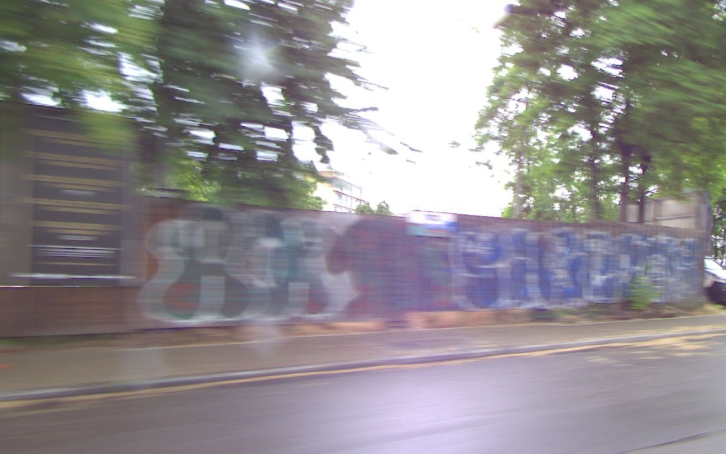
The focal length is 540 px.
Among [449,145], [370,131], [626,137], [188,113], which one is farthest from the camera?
[449,145]

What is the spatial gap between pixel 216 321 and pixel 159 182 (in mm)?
2386

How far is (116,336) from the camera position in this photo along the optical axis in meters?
8.43

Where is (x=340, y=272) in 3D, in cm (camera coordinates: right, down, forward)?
(-42, 86, 1061)

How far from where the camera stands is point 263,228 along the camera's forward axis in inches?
397

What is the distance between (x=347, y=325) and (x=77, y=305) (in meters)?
4.21

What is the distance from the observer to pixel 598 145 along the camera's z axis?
13.5 m

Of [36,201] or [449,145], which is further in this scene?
[449,145]

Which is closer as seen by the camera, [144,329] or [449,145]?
[144,329]

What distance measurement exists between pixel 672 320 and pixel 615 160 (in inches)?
260

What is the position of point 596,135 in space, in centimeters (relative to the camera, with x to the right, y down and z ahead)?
(617, -232, 1388)

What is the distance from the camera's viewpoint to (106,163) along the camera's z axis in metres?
9.08

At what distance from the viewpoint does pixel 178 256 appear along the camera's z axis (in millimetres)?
9459

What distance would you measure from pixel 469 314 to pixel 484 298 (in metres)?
0.64

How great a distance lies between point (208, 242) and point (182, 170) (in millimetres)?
2316

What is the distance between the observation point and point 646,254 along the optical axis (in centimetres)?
1399

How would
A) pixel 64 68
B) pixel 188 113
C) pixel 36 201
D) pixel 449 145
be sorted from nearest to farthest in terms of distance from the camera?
pixel 64 68 → pixel 36 201 → pixel 188 113 → pixel 449 145

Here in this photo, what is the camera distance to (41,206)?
868cm

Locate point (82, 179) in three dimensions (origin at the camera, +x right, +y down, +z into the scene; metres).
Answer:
(-4.25, -0.68, 8.90)

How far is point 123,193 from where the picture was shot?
9.10 meters

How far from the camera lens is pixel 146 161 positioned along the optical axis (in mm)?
10658

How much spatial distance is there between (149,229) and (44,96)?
2308 mm

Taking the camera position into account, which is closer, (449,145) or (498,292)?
(498,292)
